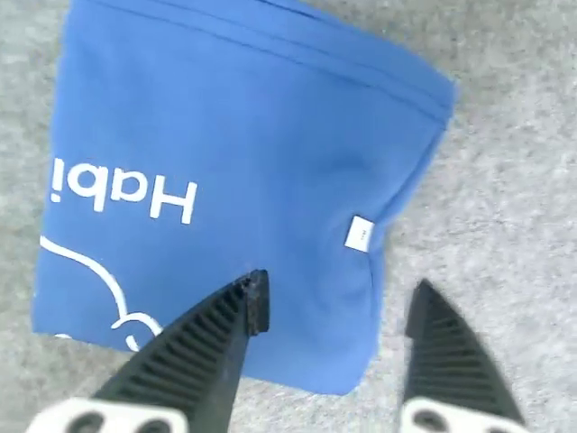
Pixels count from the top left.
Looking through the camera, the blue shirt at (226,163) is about 7 inches away.
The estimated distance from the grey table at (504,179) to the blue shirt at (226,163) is 6 inches.
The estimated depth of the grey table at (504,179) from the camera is 8 inches.
